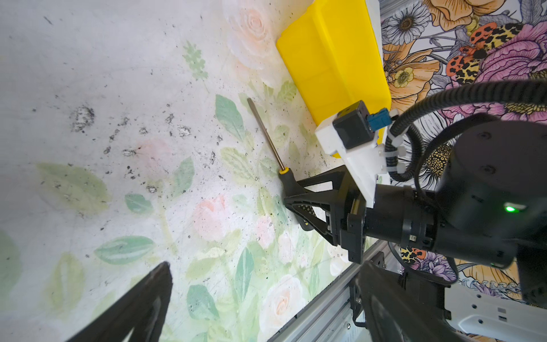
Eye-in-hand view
(1) pointing line of jaws within 4.1 centimeters of the screwdriver
Solution: No
(2) From the wrist camera's point of view, how high or low is the bright yellow rectangular plastic bin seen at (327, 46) relative to the gripper's aim?
Solution: 10.4 centimeters up
(3) How far away along the pointing direction is the bright yellow rectangular plastic bin from the gripper fingertips?
Solution: Around 21.0 centimeters
(4) How far does the TCP still need to travel forward to reach the level of the screwdriver?
Solution: Around 16.3 centimeters
(5) What direction, left or right, puts the gripper in line with the bright yellow rectangular plastic bin?
Solution: Right
